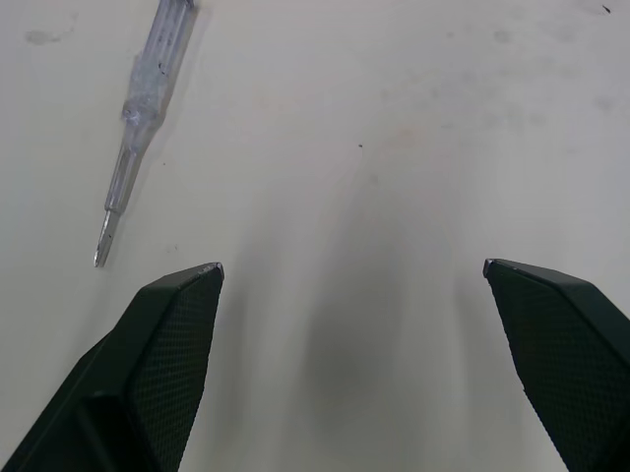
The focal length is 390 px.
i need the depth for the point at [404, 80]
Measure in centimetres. around 16.7 cm
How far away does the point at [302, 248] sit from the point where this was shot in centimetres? around 14.3 cm
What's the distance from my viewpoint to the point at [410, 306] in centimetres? around 13.2 cm
